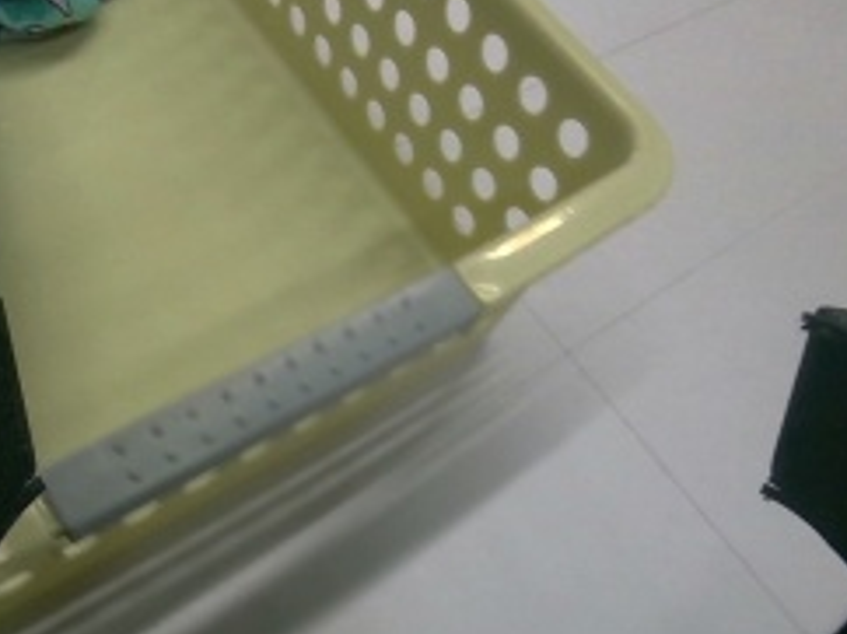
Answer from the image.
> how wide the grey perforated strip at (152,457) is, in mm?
I'd say 11 mm.
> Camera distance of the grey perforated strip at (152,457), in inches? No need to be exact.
It's 4 in away.
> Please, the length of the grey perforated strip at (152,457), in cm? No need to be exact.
8 cm end to end.
